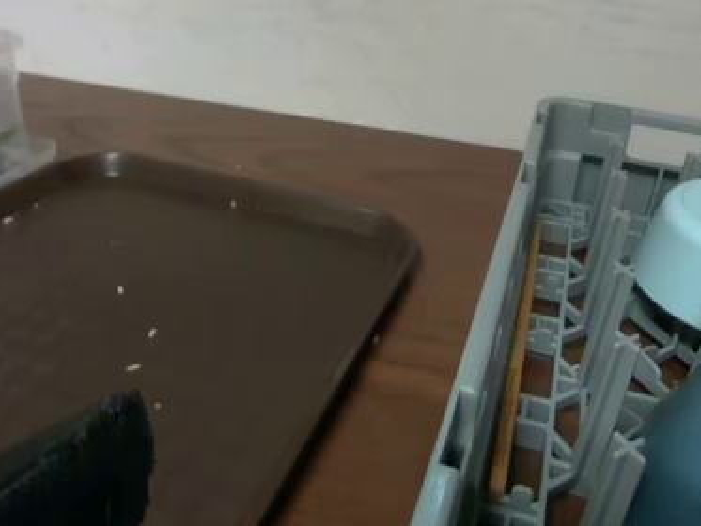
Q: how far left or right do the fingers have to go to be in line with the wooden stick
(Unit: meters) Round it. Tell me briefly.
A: It comes to 0.03 meters right.
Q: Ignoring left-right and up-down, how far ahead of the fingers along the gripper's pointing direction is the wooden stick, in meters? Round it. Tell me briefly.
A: Looks like 0.12 meters.
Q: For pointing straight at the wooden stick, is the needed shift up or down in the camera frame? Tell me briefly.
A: Nudge it down.
